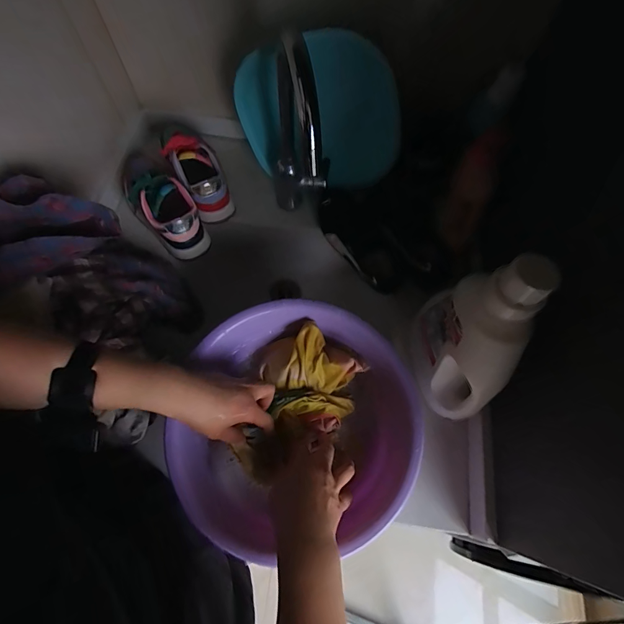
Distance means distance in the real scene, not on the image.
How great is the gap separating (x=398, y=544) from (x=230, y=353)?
3.303ft

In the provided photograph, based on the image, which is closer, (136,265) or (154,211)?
(136,265)

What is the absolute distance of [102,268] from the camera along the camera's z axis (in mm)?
517

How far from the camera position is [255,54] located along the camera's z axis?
1.812ft

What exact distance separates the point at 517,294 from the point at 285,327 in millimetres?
321

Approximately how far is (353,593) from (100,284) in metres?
1.177

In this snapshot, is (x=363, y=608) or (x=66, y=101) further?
(x=363, y=608)

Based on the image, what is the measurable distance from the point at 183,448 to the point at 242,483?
9.3 centimetres

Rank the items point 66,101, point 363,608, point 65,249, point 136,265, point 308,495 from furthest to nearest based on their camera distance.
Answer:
point 363,608 → point 66,101 → point 136,265 → point 65,249 → point 308,495

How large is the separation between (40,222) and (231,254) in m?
0.330

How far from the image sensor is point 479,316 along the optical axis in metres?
0.418

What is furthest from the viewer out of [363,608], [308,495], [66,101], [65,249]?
[363,608]

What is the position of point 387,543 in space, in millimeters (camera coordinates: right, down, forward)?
(240, 736, 1167)

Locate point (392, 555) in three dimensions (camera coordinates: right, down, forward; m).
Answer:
(0.255, 0.767, 1.156)

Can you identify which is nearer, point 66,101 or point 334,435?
point 334,435

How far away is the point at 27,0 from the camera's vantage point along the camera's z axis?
1.660 feet

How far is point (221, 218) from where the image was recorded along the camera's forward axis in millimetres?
702

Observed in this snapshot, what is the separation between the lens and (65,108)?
629 millimetres

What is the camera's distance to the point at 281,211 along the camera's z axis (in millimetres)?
735

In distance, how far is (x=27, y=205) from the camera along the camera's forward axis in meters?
0.457

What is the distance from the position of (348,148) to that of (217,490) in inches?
22.95

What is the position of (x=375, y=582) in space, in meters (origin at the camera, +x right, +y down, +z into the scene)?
(0.196, 0.837, 1.135)

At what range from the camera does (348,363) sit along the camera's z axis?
52.4 centimetres
